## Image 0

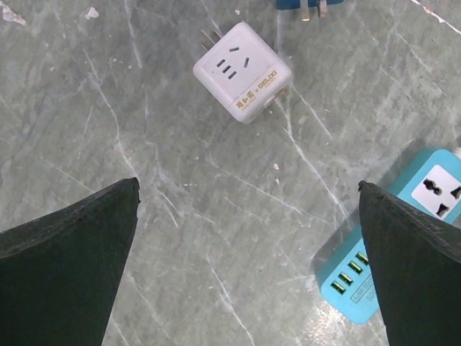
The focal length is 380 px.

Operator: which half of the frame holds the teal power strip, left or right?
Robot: right
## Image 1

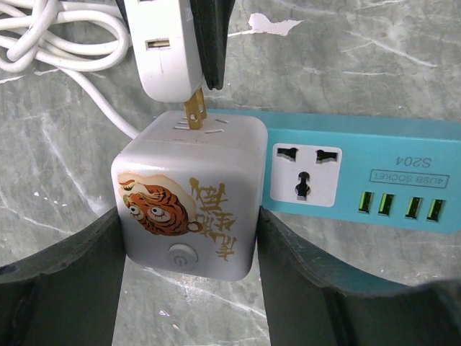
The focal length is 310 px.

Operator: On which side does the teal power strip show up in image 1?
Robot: right
